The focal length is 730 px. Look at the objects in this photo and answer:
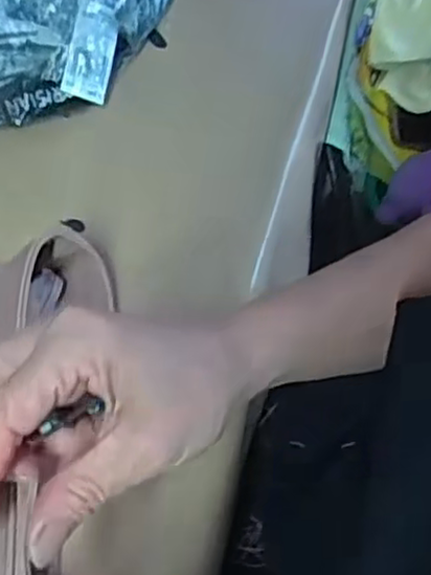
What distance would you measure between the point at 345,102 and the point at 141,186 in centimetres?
19.0

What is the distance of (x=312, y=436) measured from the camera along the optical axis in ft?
1.713

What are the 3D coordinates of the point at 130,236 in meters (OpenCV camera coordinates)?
(-0.069, -0.041, 0.612)

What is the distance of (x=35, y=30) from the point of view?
20.88 inches

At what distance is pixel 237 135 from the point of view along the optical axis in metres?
0.607

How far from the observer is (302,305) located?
349 millimetres

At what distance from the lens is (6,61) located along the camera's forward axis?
53.9 centimetres

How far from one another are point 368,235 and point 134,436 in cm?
55.9

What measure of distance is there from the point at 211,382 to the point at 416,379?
0.101 metres

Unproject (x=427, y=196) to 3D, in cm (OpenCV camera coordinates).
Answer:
(18.6, -7.9, 63.3)

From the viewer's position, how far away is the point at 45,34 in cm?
53.9

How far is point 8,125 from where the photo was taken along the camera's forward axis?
56.5 cm

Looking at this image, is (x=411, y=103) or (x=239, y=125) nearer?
(x=239, y=125)

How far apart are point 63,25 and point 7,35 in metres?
0.040

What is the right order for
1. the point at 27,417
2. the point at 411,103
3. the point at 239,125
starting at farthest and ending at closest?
the point at 411,103, the point at 239,125, the point at 27,417

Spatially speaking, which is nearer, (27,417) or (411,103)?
(27,417)

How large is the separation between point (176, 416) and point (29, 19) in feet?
1.157

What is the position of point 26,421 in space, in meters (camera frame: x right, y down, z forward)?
(-0.065, 0.047, 0.255)

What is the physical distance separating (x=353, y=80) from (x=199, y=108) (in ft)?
0.497

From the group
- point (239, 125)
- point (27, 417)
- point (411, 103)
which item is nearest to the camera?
point (27, 417)

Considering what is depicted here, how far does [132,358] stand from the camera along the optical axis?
27.0cm

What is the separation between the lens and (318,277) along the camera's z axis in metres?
0.385
